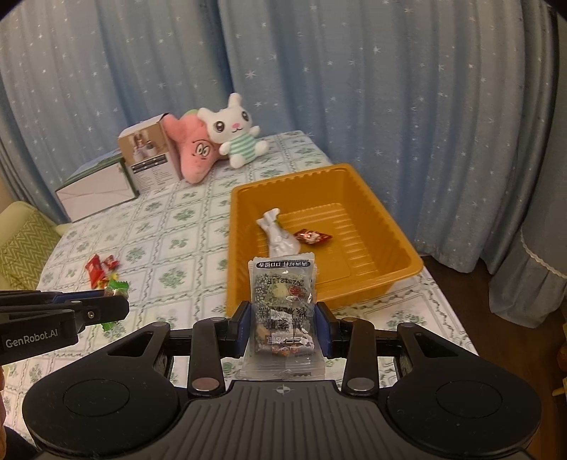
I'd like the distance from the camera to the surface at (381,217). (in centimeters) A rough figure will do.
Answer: 33 centimeters.
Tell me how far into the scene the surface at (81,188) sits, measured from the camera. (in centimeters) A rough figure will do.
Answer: 60 centimeters.
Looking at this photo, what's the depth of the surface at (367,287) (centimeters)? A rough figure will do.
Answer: 25 centimeters.
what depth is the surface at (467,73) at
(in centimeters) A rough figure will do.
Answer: 61 centimeters.
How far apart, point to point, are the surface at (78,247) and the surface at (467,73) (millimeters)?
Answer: 1326 millimeters.
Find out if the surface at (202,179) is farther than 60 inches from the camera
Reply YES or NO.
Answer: NO.
